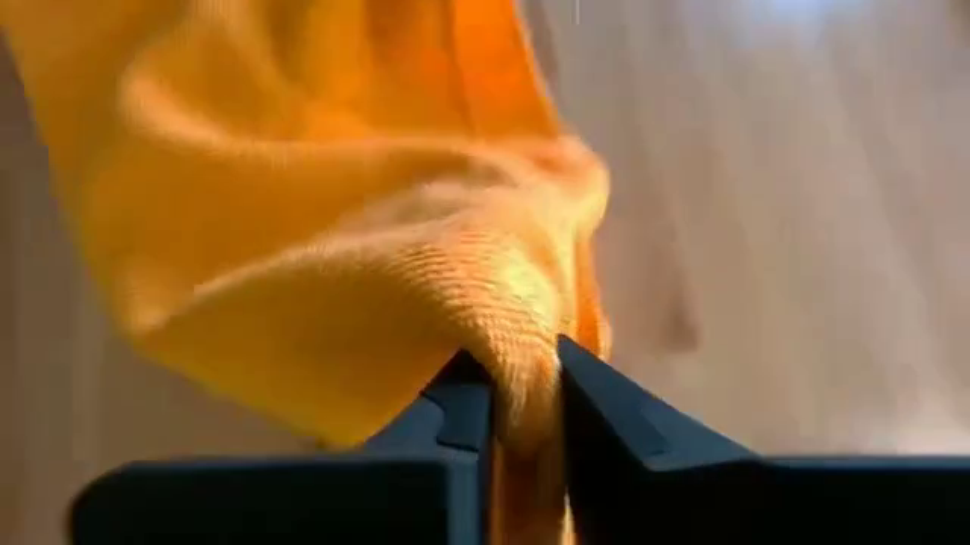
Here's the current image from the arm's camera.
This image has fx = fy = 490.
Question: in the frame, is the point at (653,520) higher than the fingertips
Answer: no

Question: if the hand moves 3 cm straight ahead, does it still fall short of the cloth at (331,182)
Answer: yes

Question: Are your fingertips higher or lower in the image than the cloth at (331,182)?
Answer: lower

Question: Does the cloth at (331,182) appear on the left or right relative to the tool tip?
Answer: left

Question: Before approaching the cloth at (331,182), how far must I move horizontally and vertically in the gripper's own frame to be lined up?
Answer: 6.1 cm left, 2.8 cm up

